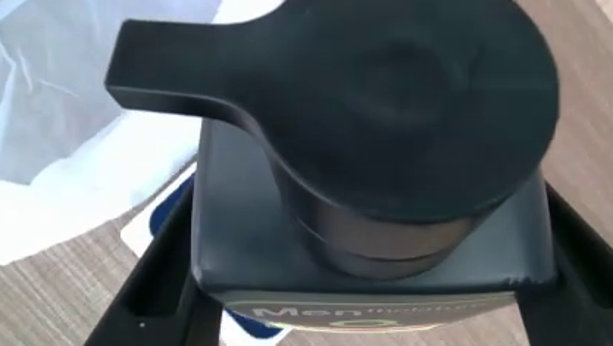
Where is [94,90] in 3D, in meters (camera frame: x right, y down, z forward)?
(-0.123, -0.048, 0.284)

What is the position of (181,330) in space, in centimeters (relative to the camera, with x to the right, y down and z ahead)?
(-2.0, 2.5, 7.7)

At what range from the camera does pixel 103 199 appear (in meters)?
0.247

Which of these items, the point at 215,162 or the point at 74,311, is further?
the point at 74,311

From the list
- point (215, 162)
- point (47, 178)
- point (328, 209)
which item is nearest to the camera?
point (328, 209)

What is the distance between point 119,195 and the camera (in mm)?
249

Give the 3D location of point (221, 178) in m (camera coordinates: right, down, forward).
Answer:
(-0.014, 0.001, 0.082)

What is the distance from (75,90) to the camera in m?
0.283

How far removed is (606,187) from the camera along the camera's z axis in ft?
1.136

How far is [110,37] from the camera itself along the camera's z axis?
290 mm

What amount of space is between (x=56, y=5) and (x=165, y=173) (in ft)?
0.418

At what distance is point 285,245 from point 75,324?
0.242 m

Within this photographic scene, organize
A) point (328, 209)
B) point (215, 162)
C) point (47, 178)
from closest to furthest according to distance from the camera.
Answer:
point (328, 209) → point (215, 162) → point (47, 178)

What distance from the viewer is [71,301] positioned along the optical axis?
0.894 ft

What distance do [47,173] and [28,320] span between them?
8.5 cm

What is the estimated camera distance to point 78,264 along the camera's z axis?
0.275 metres

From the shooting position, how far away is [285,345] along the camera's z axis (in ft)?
0.952

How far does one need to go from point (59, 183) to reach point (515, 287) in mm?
236

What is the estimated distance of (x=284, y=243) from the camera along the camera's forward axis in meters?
0.079

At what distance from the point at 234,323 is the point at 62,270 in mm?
113

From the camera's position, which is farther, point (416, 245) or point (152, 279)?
point (152, 279)

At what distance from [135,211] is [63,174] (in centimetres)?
4.2

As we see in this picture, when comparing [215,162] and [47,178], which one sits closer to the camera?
[215,162]
